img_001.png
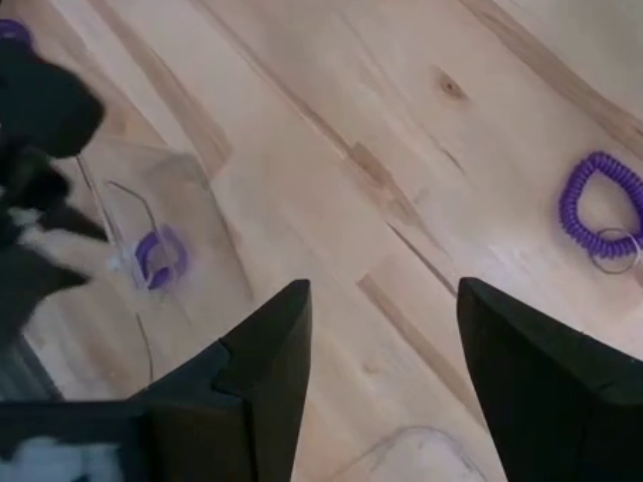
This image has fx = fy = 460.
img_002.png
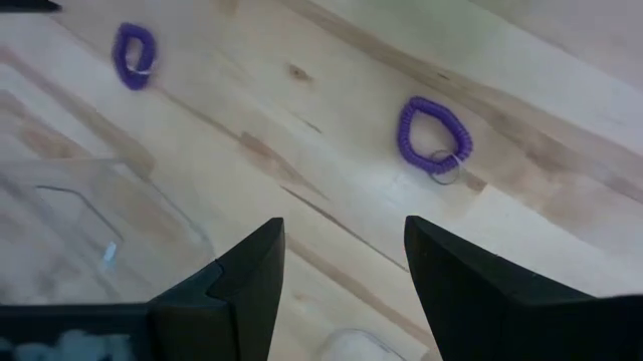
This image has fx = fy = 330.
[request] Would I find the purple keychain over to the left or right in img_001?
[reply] right
